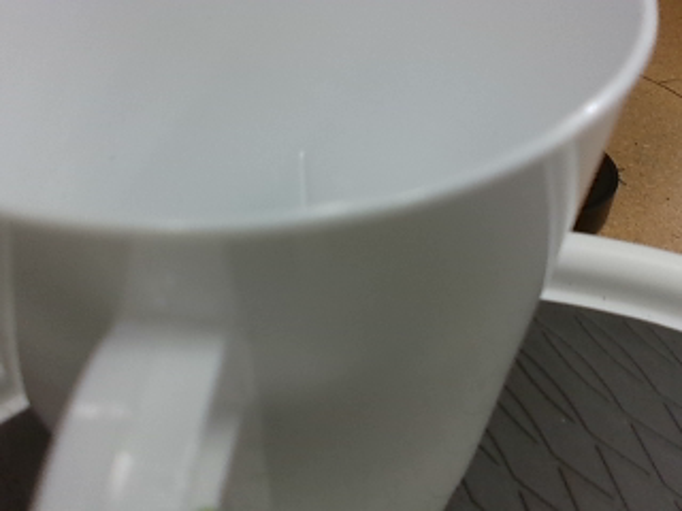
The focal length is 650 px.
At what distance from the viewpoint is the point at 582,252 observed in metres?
0.16

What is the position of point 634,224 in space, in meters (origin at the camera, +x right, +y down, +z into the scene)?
(0.200, -0.021, 0.465)

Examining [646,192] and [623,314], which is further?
[646,192]

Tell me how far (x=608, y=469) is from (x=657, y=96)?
56.4 centimetres

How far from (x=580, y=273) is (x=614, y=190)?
318 mm

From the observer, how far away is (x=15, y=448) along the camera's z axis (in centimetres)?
12.6

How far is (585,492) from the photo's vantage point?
4.85 inches

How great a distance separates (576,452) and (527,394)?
1.5cm

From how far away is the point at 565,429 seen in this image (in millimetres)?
134

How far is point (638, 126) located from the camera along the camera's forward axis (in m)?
0.56

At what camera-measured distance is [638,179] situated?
50.5 centimetres

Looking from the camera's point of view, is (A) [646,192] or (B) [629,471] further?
(A) [646,192]

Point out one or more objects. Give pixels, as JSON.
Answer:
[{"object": "cup", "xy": [320, 256]}]

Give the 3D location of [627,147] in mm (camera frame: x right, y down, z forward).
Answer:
(227, -88, 540)

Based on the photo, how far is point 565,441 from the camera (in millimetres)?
131

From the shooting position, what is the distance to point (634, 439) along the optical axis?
0.13 meters

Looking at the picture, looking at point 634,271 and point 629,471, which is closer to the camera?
point 629,471
